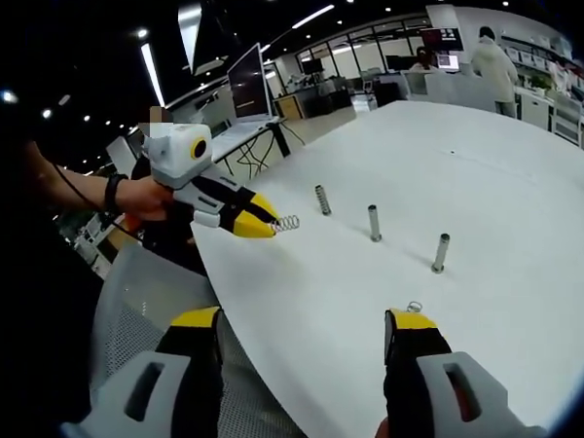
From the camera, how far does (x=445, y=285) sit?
187 mm

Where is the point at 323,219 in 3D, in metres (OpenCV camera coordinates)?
(0.057, 0.001, 0.368)

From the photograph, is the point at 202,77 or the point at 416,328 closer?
the point at 416,328

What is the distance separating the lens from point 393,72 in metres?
3.609

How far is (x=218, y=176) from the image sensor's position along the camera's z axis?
26.0cm

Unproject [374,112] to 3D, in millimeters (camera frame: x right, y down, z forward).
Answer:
(387, -514, 835)

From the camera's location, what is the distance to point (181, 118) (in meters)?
4.793

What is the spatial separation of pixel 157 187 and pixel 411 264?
34.4 centimetres

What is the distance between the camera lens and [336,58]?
14.644 feet

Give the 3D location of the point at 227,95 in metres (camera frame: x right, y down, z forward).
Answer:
(-1.899, -3.558, 4.986)

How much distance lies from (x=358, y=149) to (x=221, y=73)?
20.310ft

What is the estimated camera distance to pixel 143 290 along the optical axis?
0.236m

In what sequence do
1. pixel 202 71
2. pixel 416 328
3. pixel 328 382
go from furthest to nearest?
pixel 202 71 → pixel 328 382 → pixel 416 328

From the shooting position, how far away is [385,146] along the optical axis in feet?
1.679

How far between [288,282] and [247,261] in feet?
0.335

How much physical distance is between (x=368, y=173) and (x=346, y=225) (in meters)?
0.171

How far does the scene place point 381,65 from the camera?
4.135 metres

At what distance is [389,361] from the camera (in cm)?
7.0

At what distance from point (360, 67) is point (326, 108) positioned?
1838 mm

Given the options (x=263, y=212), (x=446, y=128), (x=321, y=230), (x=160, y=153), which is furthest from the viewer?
(x=446, y=128)

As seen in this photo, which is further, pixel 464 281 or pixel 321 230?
pixel 321 230

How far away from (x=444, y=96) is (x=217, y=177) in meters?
1.292
